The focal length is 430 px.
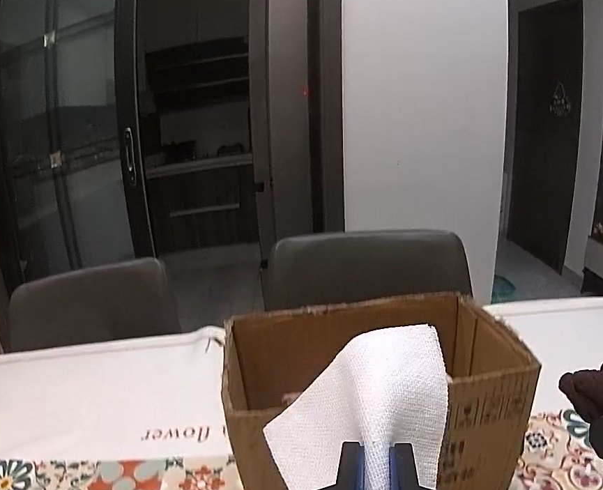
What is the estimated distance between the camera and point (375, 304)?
39.7 cm

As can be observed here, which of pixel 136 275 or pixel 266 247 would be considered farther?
pixel 266 247

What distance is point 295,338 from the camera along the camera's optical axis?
1.301 ft

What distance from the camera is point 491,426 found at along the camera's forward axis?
275 millimetres

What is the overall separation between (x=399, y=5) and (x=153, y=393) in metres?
1.366

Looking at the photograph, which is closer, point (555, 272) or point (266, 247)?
point (266, 247)

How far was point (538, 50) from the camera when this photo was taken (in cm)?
283.6

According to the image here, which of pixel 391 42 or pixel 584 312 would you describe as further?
pixel 391 42

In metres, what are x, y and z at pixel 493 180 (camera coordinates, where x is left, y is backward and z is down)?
(-0.690, -1.465, -0.266)

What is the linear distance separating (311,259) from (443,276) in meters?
0.243

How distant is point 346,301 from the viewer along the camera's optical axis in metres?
0.758

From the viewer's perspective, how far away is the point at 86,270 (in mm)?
747

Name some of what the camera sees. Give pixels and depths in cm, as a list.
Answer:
- open cardboard box (493, 425): 27.5 cm
- white woven cloth (373, 399): 12.6 cm
- brown cloth (599, 392): 12.1 cm

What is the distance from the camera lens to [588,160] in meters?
2.328

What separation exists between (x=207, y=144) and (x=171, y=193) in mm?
542

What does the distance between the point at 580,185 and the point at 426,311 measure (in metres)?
2.709

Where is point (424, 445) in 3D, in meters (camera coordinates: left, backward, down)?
(-0.038, -0.119, 0.062)

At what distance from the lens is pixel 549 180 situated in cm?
285.2
